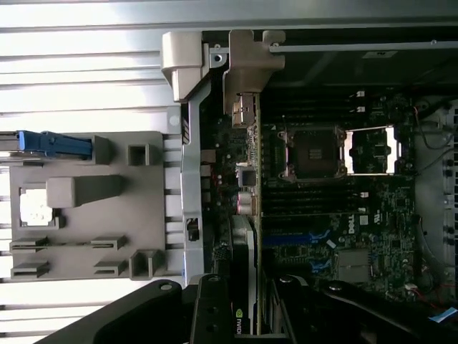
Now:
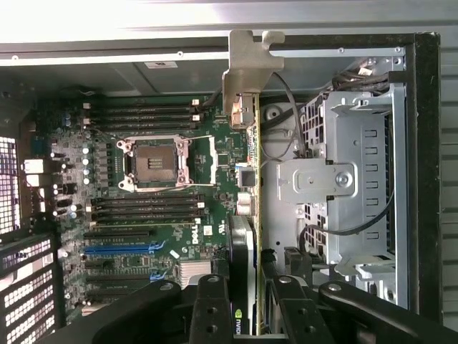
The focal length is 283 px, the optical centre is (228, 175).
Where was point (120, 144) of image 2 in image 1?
[281, 135]
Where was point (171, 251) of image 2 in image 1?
[328, 241]
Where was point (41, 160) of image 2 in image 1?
[212, 151]
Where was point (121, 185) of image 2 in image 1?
[281, 175]
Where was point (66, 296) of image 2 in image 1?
hidden
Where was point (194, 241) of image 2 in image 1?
[350, 231]
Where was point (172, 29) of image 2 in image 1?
[323, 21]
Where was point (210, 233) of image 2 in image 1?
[366, 222]
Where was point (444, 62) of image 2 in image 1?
out of view
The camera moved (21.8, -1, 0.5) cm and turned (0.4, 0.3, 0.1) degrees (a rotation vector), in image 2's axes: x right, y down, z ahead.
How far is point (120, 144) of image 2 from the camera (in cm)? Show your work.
In image 1: (281, 135)
Lens distortion: small
Without the rotation = (281, 135) rotated by (-0.4, -0.3, -0.1) degrees = (279, 137)
Disparity in x = 279 - 120 = 159 px
Pixels from centre = 279 - 228 = 51 px
Depth = (focal length × move right - pixels from centre × move ahead) / disparity = (283 × 21.8 - 51 × 0.5) / 159 = (6169.4 - 25.5) / 159 = 6143.9 / 159 = 38.6 cm
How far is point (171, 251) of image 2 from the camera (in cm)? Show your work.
In image 1: (328, 241)
Lens distortion: small
Without the rotation = (328, 241) rotated by (-0.4, -0.3, -0.1) degrees = (327, 243)
Disparity in x = 327 - 171 = 156 px
Pixels from centre = 327 - 228 = 99 px
Depth = (focal length × move right - pixels from centre × move ahead) / disparity = (283 × 21.8 - 99 × 0.5) / 156 = (6169.4 - 49.5) / 156 = 6119.9 / 156 = 39.2 cm
